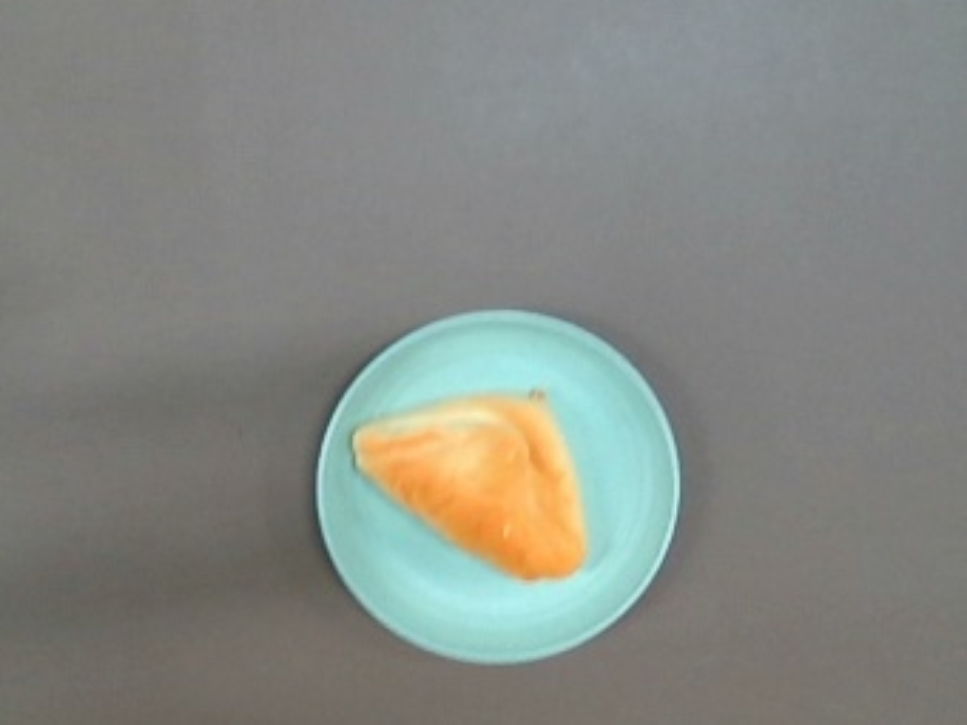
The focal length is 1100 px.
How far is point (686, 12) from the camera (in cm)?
57.8
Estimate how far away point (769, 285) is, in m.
0.606
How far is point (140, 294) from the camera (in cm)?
61.0
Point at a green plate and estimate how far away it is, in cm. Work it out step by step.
Location: (430, 595)
Edge pixels: (317, 486), (678, 486)
Apparent size = 678 - 317 = 361 px
Real size ≈ 20.3 cm
Depth = focal length × real size / apparent size = 1100 × 20.3 / 361 = 61.9 cm
